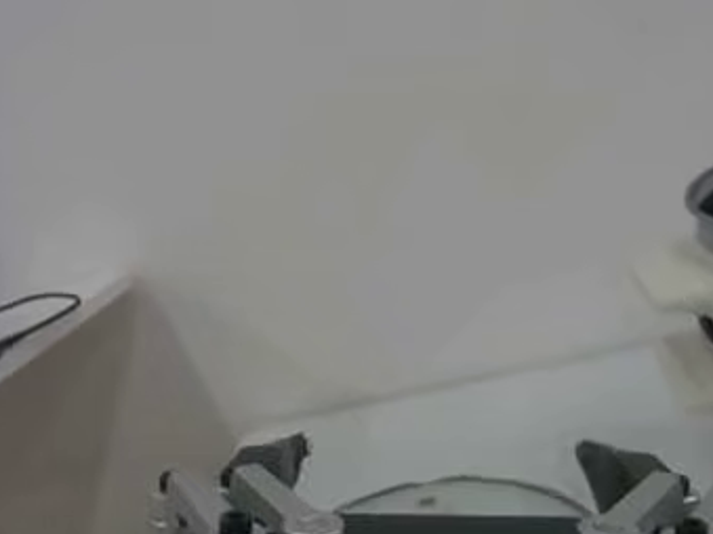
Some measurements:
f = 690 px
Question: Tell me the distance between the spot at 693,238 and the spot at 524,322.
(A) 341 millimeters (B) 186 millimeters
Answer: A

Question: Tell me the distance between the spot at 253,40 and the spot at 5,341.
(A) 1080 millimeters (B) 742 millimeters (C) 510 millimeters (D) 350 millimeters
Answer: D

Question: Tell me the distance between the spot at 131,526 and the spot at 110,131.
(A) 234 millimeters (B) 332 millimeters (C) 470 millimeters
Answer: C

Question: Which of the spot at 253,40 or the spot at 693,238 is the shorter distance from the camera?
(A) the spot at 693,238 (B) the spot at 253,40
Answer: A

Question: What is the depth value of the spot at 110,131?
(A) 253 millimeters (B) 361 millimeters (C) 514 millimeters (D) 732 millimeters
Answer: D

